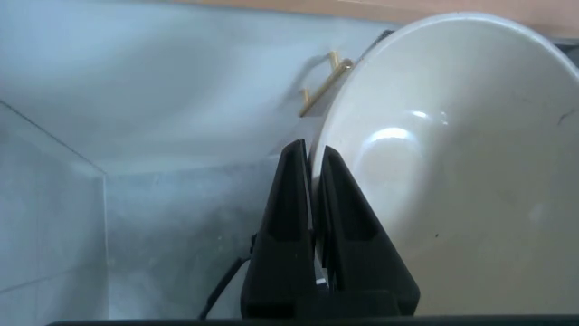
Quick one: depth of the bowl @ (453,172)? (Unit: centimetres) No need to be exact. Return JSON.
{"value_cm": 17}
What's the length of the vector from the spot at pixel (160,219) to the bowl @ (453,172)? (Unit: centimetres) No need to be exact. Return JSON.
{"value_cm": 82}
Is it the spot at pixel (290,60) or the spot at pixel (151,208) that's farther from the camera? Return JSON.
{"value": "spot at pixel (151,208)"}
